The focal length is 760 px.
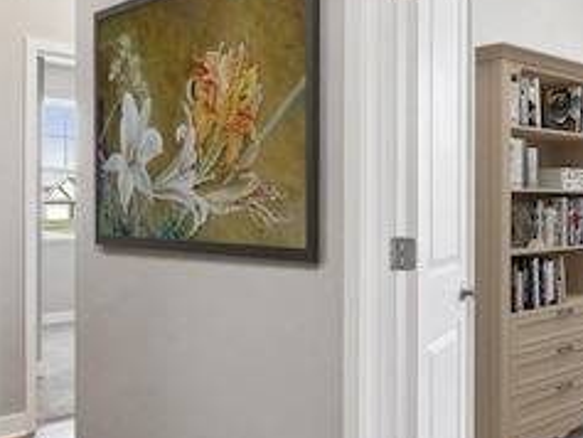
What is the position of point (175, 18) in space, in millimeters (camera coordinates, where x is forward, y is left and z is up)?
(2439, 361, 638)

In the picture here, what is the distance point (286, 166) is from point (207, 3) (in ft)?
2.03

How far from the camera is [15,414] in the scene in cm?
392

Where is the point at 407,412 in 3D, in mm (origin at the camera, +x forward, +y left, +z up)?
(1925, -300, -494)

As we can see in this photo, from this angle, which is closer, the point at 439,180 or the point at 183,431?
the point at 439,180

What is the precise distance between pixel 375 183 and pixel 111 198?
126cm

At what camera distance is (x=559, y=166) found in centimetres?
397

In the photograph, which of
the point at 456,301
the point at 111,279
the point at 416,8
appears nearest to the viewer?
the point at 416,8

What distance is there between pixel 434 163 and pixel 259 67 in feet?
1.83

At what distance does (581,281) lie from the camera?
396cm

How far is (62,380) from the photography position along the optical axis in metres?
5.16

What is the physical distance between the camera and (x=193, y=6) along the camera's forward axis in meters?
2.36

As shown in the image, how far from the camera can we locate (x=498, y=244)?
323 centimetres

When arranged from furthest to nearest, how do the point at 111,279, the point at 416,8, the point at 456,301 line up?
the point at 111,279 > the point at 456,301 > the point at 416,8

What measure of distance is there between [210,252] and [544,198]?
83.0 inches

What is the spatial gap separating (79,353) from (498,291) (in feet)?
5.68

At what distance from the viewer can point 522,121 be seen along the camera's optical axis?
342 cm

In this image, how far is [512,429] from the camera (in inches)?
128

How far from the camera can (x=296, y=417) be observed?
204cm

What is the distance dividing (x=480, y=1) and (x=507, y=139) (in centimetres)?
87

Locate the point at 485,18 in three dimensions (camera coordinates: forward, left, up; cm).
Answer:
(374, -98, 101)

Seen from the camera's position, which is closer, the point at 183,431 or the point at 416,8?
the point at 416,8

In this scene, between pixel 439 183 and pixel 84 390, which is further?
pixel 84 390
